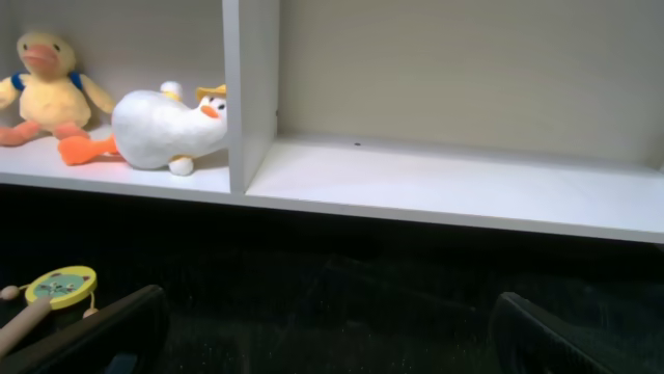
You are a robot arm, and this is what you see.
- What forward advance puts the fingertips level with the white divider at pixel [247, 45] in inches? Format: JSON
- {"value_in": 9.2}
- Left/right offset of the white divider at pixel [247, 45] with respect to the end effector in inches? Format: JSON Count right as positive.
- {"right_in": -2.9}
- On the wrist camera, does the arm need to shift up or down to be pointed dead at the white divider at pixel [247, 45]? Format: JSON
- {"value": "up"}
